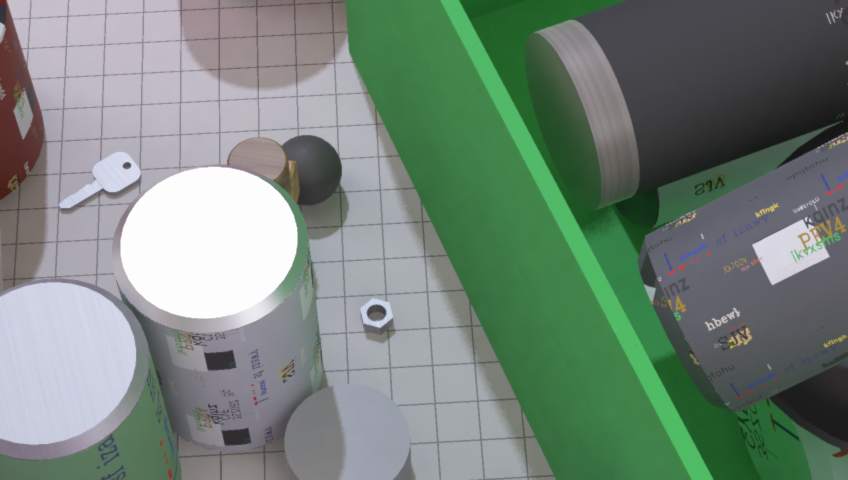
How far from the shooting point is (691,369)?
0.643m

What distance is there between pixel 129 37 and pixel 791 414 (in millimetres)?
386

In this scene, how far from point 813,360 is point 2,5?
0.368m

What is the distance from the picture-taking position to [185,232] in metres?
0.721

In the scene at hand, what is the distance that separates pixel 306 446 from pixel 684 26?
224 mm

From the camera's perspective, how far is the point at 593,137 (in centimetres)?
68.1

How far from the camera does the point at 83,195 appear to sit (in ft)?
2.815

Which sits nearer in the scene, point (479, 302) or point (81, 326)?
point (81, 326)

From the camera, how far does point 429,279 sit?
2.746 ft

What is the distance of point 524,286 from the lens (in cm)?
72.7

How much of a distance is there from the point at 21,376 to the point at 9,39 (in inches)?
6.92

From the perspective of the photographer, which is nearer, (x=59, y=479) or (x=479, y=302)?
(x=59, y=479)

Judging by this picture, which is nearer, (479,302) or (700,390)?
(700,390)

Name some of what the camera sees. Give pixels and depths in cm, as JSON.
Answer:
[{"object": "nut", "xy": [373, 308], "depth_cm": 82.6}, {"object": "can", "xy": [222, 302], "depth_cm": 70.5}]

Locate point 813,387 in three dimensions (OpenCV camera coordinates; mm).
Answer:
(143, 54, 706)

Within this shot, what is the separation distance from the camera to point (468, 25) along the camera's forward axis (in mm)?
695

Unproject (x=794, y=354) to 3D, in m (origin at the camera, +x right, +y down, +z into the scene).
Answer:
(0.123, 0.038, 0.637)

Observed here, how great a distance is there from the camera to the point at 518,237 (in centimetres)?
71.0
